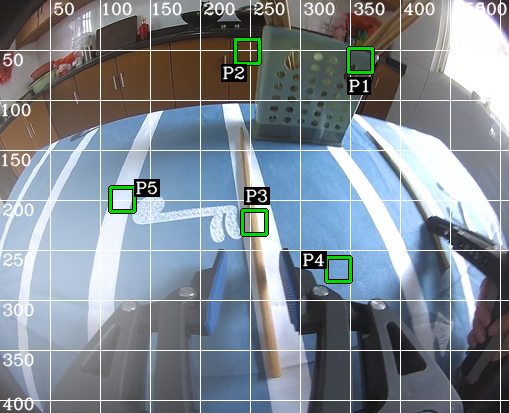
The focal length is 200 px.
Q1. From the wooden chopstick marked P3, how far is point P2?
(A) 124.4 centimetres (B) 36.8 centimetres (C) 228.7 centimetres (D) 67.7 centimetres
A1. A

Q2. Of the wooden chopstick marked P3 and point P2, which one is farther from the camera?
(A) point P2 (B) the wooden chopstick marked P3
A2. A

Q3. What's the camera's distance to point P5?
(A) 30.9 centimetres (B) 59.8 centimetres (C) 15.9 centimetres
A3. C

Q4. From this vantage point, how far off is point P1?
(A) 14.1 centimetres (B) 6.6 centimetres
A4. A

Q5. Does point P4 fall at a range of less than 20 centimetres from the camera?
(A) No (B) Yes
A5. B

